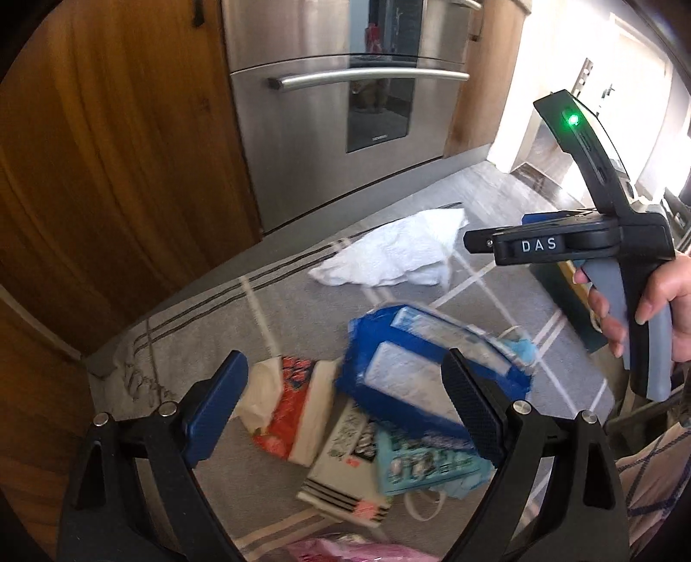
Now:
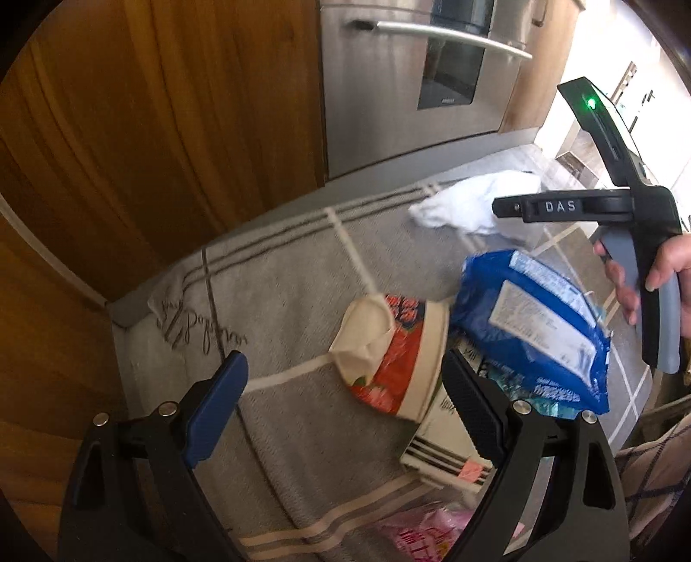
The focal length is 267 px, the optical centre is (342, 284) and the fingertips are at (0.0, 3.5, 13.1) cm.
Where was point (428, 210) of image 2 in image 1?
[328, 271]
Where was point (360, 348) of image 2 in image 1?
[253, 406]
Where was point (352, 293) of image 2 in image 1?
[258, 355]
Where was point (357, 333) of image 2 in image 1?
[252, 393]
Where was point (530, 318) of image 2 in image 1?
[409, 377]
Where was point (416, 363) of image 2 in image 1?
[302, 417]
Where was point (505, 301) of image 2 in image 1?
[381, 362]
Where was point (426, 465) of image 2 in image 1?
[321, 502]
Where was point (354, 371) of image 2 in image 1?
[253, 423]
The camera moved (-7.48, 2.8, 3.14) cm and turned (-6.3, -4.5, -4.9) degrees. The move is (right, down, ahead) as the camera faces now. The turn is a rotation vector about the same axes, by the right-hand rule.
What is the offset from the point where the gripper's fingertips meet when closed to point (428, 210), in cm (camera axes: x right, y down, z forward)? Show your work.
Same point in image 1: (328, 271)
Lens distortion: too large to triangulate
Depth by eye: about 24.4 cm
Right of the camera: about 8.5 cm
Down from the camera: about -7.2 cm
From the fingertips = (right, down, depth) - fingertips = (8.5, -7.2, 24.4) - (0.0, 3.5, 13.1) = (8.5, -10.7, 11.3) cm
Would closing now pinch that exact spot? no
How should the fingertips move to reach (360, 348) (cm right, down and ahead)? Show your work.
Same point in image 1: (253, 406)
Lens distortion: too large to triangulate
Depth by eye: about 17.3 cm
Right of the camera: about 1.2 cm
Down from the camera: about 4.3 cm
From the fingertips = (right, down, depth) - fingertips = (1.2, 4.3, 17.3) - (0.0, 3.5, 13.1) = (1.2, 0.8, 4.2) cm
Would closing now pinch that exact spot? no
